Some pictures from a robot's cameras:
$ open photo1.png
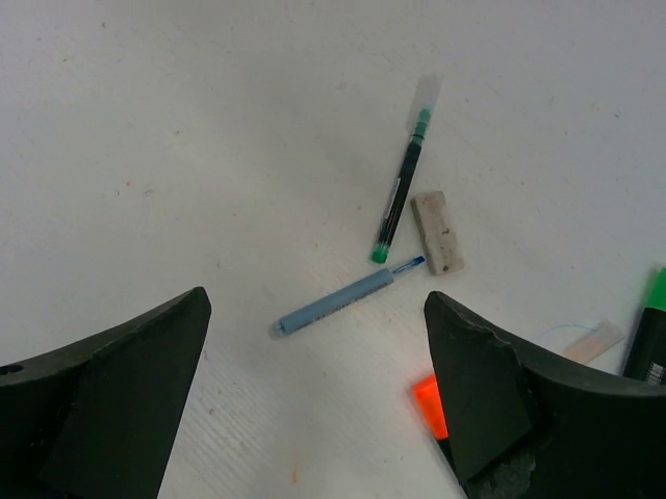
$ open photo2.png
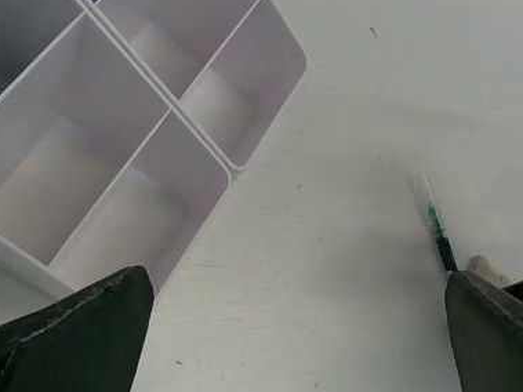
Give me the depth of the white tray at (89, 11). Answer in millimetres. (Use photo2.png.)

approx. 223 millimeters

